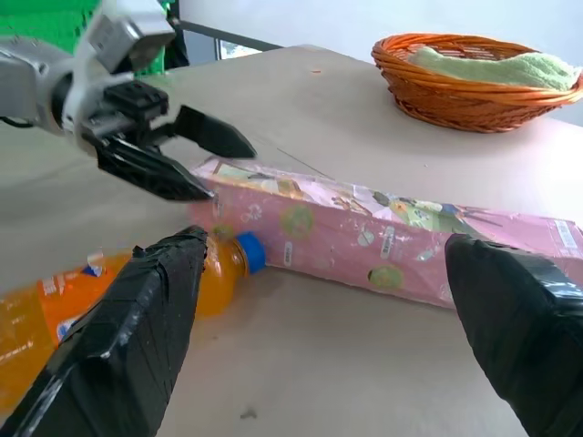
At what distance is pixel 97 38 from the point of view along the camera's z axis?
22.3 cm

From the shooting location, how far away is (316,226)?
0.776 ft

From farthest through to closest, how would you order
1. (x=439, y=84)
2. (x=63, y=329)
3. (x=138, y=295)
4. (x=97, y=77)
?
(x=439, y=84), (x=97, y=77), (x=63, y=329), (x=138, y=295)

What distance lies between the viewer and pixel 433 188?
1.180 feet

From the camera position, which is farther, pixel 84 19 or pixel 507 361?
pixel 84 19

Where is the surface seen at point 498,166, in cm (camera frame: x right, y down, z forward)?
(23.8, -6.1, 40.1)

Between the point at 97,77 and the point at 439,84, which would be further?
the point at 439,84

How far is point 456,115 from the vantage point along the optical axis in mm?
452

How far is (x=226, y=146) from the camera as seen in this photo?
29.2 cm

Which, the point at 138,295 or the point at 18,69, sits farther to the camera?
the point at 18,69

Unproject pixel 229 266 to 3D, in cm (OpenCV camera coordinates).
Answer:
(-3.6, 2.9, 22.3)

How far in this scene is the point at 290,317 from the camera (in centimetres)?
23.1

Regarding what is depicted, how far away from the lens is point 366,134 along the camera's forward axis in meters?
0.456

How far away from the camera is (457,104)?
436 mm

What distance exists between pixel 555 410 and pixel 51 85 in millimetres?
313

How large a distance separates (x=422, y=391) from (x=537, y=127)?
0.457 metres

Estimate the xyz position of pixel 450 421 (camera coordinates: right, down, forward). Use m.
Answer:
(0.085, 0.105, 0.185)

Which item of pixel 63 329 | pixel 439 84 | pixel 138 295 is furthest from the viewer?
pixel 439 84

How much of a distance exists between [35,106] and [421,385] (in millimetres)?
319

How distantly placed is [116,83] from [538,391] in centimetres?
27.8

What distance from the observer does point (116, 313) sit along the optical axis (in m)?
0.061

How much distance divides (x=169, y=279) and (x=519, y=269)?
0.234 ft

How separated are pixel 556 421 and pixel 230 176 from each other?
0.222 meters
